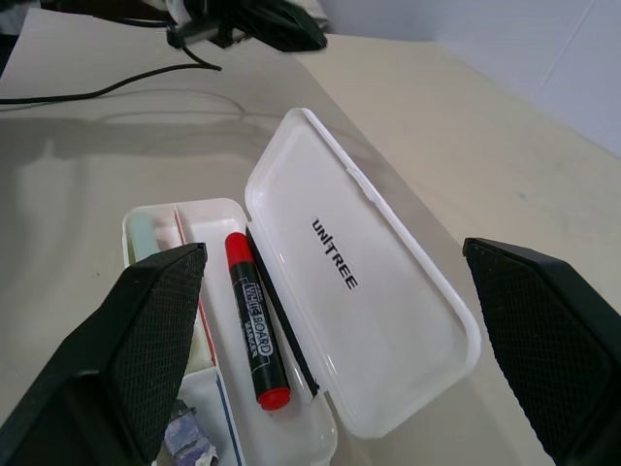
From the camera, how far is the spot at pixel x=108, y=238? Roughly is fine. 27 cm
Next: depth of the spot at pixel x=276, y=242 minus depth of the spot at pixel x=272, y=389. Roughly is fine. 7 cm
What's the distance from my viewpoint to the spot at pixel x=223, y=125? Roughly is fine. 41 cm
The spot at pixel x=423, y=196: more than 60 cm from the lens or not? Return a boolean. false
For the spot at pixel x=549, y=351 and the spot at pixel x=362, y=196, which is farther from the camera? the spot at pixel x=362, y=196
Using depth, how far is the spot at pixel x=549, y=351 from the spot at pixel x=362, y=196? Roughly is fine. 14 cm
